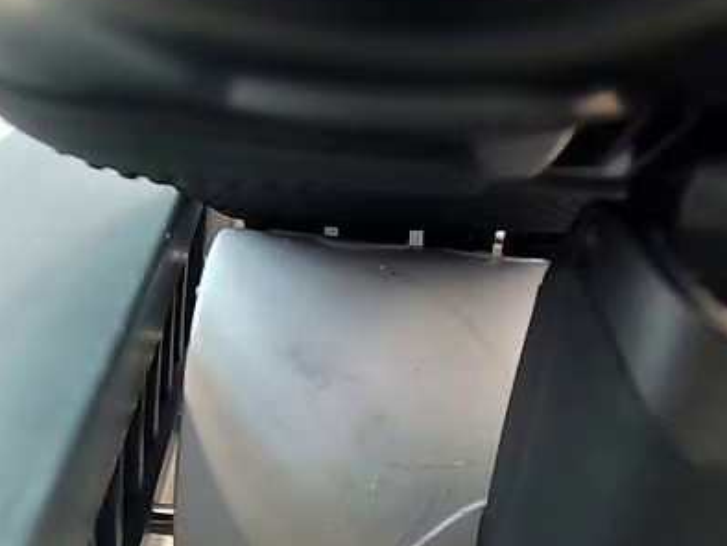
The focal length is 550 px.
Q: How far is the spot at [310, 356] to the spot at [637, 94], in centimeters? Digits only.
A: 5.2
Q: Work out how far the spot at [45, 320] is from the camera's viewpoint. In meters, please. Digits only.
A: 0.089
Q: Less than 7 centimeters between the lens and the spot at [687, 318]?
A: yes
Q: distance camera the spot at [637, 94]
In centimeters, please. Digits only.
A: 5.1
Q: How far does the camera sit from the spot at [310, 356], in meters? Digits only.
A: 0.081
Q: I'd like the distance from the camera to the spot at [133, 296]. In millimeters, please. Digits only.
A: 90
